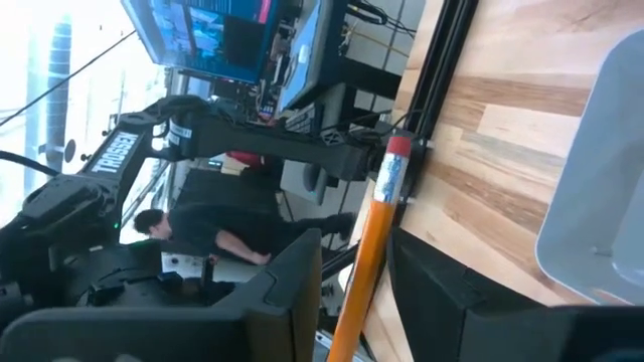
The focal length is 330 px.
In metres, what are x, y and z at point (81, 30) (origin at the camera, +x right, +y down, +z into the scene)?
(-2.491, -1.573, 3.336)

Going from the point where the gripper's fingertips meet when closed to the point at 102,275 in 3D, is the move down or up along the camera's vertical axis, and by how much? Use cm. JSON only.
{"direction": "down", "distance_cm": 3.8}

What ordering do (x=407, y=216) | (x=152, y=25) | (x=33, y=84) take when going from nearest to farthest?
1. (x=407, y=216)
2. (x=152, y=25)
3. (x=33, y=84)

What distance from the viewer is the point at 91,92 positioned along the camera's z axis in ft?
11.75

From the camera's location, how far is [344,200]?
10.185 feet

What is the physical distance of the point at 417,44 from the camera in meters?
0.68

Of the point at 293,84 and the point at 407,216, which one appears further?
the point at 293,84

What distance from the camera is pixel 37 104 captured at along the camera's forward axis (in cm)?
305.7

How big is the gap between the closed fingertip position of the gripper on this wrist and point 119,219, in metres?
0.23

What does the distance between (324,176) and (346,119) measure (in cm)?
18.1

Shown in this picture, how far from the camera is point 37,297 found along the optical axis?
0.670 feet

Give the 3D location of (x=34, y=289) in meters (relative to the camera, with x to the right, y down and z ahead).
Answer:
(-0.182, 0.067, 0.205)

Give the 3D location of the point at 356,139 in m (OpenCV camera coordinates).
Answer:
(0.058, -0.074, 0.552)

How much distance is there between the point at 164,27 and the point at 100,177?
912 mm

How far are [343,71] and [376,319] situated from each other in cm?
66.1

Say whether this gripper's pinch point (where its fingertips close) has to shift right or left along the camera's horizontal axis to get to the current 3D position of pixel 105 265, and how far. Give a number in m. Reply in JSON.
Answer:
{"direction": "left", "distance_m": 0.150}

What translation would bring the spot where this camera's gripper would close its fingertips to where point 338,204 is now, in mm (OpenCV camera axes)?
(147, 193, 3112)

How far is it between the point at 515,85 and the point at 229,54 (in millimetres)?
958

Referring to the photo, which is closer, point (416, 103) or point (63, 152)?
point (416, 103)

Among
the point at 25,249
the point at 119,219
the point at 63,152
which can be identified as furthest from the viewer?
the point at 63,152

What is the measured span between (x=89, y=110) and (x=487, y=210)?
4.35 meters

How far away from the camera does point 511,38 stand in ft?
1.46

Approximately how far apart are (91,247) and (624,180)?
43.5 centimetres

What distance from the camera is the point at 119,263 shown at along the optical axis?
0.21 meters

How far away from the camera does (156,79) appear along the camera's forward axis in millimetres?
4449

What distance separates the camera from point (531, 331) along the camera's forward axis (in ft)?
0.15

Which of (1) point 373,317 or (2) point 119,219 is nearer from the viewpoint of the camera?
(2) point 119,219
